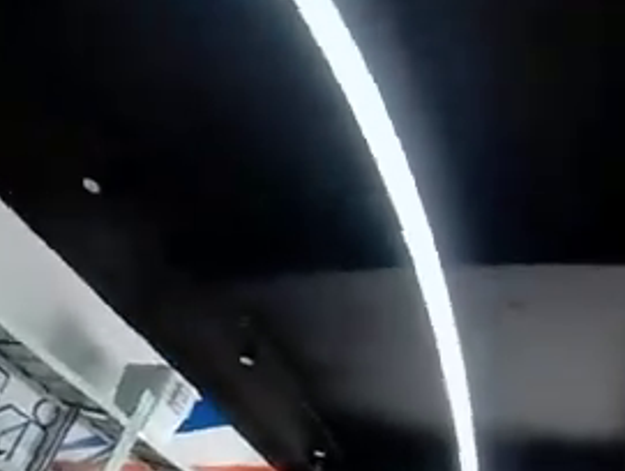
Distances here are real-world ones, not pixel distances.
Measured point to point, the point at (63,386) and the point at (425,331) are 2.14 meters apart.
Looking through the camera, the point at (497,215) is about 2.33 meters away.
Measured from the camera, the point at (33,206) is 2.79 meters away.
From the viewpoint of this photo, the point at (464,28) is 1.83 meters away.
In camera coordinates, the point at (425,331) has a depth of 2.94 meters.
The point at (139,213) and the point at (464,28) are 2.06 meters apart.
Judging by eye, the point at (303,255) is 2.78 meters from the camera.
